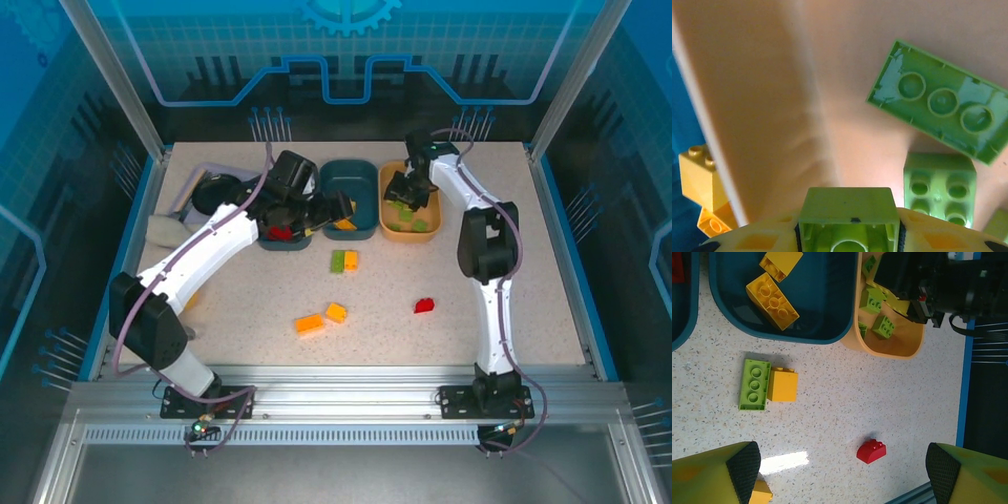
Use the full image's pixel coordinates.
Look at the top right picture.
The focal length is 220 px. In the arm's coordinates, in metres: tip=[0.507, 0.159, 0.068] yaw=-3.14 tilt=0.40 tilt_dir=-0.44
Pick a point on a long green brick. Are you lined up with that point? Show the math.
Long green brick: at (948, 101)
Where the gripper would land: (849, 218)
Offset right in the picture ≈ 0.034 m
Offset up in the picture ≈ 0.045 m
Picture right, in the arm's axes = (cos(yaw), sin(yaw)) = (cos(-3.14), sin(-3.14)) = (-1.000, -0.002)
Picture up, in the arm's axes = (-sin(yaw), cos(yaw)) = (0.002, -1.000)
Move = offset right · picture right + offset up · picture up = 0.034 · (-1.000, -0.002) + 0.045 · (0.002, -1.000) = (-0.034, -0.045) m
Goal = tip + move = (0.507, 0.159) + (-0.034, -0.045) = (0.473, 0.114) m
Length of the move = √((-0.034)² + (-0.045)²) = 0.056 m
Lined up (within 0.02 m)? 0.056 ≥ 0.02, so no
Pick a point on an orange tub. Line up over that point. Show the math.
Orange tub: at (761, 82)
Where the gripper would land: (849, 218)
Offset right in the picture ≈ -0.049 m
Offset up in the picture ≈ 0.054 m
Picture right, in the arm's axes = (cos(yaw), sin(yaw)) = (cos(-3.14), sin(-3.14)) = (-1.000, -0.002)
Picture up, in the arm's axes = (-sin(yaw), cos(yaw)) = (0.002, -1.000)
Move = offset right · picture right + offset up · picture up = -0.049 · (-1.000, -0.002) + 0.054 · (0.002, -1.000) = (0.049, -0.054) m
Goal = tip + move = (0.507, 0.159) + (0.049, -0.054) = (0.556, 0.105) m
Length of the move = √(0.049² + (-0.054)²) = 0.073 m
Already lined up (within 0.02 m)? 0.073 ≥ 0.02, so no
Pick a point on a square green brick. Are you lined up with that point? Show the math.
Square green brick: at (939, 187)
Where the gripper would land: (849, 218)
Offset right in the picture ≈ 0.034 m
Offset up in the picture ≈ 0.006 m
Picture right, in the arm's axes = (cos(yaw), sin(yaw)) = (cos(-3.14), sin(-3.14)) = (-1.000, -0.002)
Picture up, in the arm's axes = (-sin(yaw), cos(yaw)) = (0.002, -1.000)
Move = offset right · picture right + offset up · picture up = 0.034 · (-1.000, -0.002) + 0.006 · (0.002, -1.000) = (-0.034, -0.006) m
Goal = tip + move = (0.507, 0.159) + (-0.034, -0.006) = (0.473, 0.153) m
Length of the move = √((-0.034)² + (-0.006)²) = 0.035 m
Lined up (within 0.02 m)? 0.035 ≥ 0.02, so no
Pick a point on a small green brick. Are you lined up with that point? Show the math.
Small green brick: at (849, 215)
Where the gripper would land: (849, 218)
Offset right in the picture ≈ 0.005 m
Offset up in the picture ≈ 0.012 m
Picture right, in the arm's axes = (cos(yaw), sin(yaw)) = (cos(-3.14), sin(-3.14)) = (-1.000, -0.002)
Picture up, in the arm's axes = (-sin(yaw), cos(yaw)) = (0.002, -1.000)
Move = offset right · picture right + offset up · picture up = 0.005 · (-1.000, -0.002) + 0.012 · (0.002, -1.000) = (-0.005, -0.012) m
Goal = tip + move = (0.507, 0.159) + (-0.005, -0.012) = (0.502, 0.147) m
Length of the move = √((-0.005)² + (-0.012)²) = 0.013 m
Lined up (within 0.02 m)? 0.013 < 0.02, so yes
